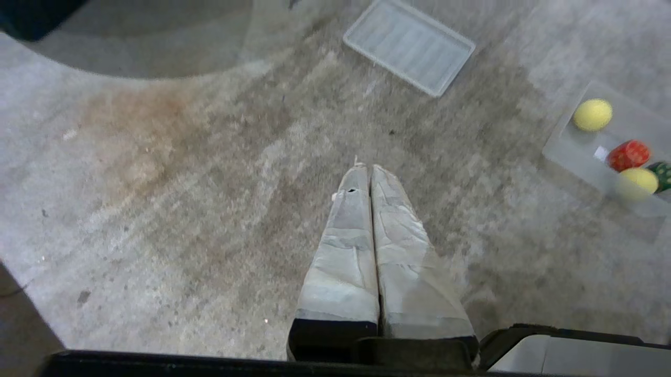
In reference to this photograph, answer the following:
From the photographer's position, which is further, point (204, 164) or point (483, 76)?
point (483, 76)

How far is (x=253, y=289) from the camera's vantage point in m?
0.633

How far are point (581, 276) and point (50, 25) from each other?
1.271 meters

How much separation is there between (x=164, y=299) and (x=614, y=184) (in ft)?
3.016

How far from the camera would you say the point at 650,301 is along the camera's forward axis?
650mm

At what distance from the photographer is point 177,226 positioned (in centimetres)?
66.3

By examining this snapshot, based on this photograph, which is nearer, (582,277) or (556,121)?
(582,277)

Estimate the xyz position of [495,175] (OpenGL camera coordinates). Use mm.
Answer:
(339, 39, -716)

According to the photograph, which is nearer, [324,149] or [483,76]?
[324,149]

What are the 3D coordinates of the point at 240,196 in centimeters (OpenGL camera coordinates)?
(-19.2, -0.4, -68.6)

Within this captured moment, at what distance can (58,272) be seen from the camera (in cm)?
63.1

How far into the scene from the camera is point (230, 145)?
718 mm

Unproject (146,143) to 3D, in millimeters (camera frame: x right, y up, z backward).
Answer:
(-400, 106, -712)

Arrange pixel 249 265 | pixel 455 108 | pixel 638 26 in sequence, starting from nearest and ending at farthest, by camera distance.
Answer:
pixel 249 265
pixel 455 108
pixel 638 26

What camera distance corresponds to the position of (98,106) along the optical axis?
73.6cm

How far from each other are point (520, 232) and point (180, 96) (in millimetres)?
780

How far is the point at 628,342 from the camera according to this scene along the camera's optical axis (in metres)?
0.396

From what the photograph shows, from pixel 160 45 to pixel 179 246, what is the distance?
1.585ft

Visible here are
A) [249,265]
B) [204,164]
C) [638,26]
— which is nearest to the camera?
[249,265]

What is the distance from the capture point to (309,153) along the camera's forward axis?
71.8 cm

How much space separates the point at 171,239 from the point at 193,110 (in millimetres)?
284

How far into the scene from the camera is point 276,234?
2.182ft

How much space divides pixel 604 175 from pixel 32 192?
117.1 cm
